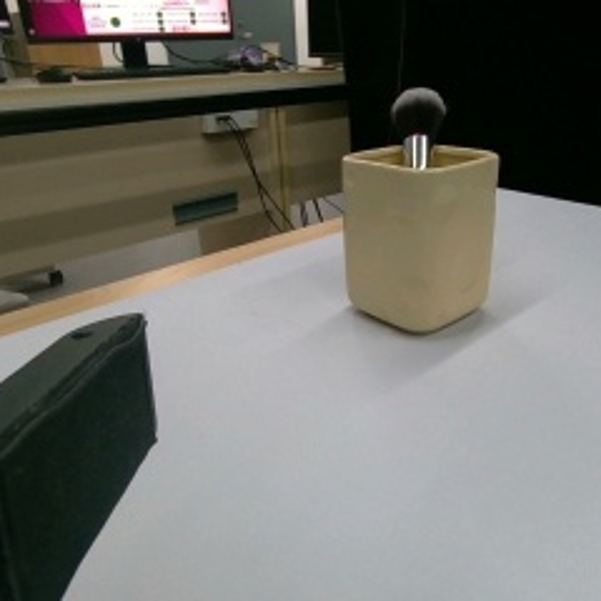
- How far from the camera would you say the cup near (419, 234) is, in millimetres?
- 325 millimetres
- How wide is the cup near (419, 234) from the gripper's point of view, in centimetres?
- 9.7 centimetres
